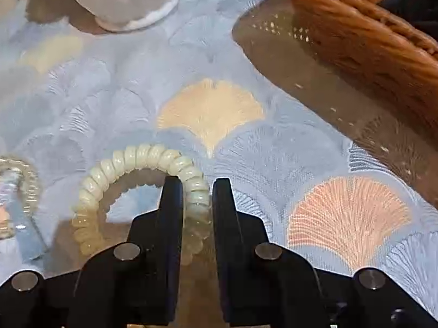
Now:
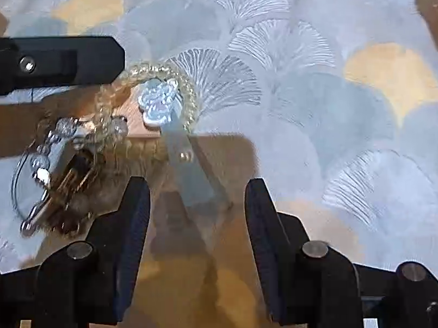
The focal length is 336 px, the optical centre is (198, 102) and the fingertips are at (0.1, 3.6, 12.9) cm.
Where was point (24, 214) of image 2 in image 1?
out of view
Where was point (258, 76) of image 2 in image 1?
[83, 148]
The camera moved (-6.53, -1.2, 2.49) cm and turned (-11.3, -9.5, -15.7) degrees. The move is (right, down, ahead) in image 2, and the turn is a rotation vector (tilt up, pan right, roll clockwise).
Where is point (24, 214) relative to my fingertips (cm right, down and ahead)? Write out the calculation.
Same point in image 1: out of view, so can't triangulate
Estimated depth ≈ 14.2 cm
Right of the camera ≈ -8.5 cm
Down from the camera ≈ 5.5 cm
Offset = (right, down, depth) - fingertips = (-8.5, 5.5, 14.2) - (0.1, 3.6, 12.9) = (-8.6, 1.9, 1.3) cm
Between the fingers? no
